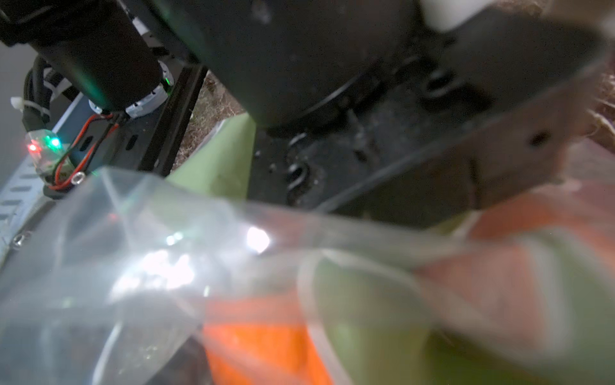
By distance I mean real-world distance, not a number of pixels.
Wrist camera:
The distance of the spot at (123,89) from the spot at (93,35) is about 35 mm.
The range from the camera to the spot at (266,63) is 42 mm.
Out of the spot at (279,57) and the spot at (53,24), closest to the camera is the spot at (279,57).
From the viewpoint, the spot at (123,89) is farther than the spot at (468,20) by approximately 132 mm.
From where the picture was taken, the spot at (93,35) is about 147 mm away.
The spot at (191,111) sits 202 mm from the camera.
